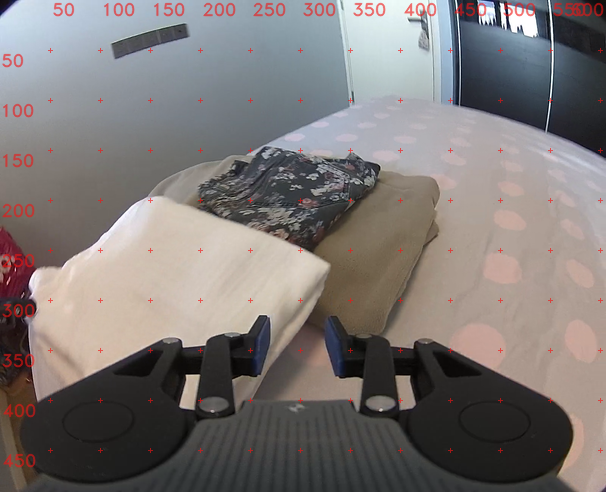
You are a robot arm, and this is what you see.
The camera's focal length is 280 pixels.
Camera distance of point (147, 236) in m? 0.259 meters.
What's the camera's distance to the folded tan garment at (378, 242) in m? The folded tan garment at (378, 242) sits about 0.318 meters away.
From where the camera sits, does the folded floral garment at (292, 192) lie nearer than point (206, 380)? No
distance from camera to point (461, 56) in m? About 1.459 meters.
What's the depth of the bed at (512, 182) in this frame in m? Somewhere near 0.510 meters.
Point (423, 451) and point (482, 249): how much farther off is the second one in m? About 0.333 meters.
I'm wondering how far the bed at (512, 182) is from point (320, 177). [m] Estimated: 0.494 meters.
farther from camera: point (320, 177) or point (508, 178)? Point (508, 178).
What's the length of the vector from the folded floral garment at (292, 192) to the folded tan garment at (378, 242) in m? Estimated: 0.133 meters.
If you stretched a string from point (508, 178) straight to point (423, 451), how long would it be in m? Around 0.727 meters, point to point.
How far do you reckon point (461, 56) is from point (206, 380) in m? Around 2.431 meters, point to point.
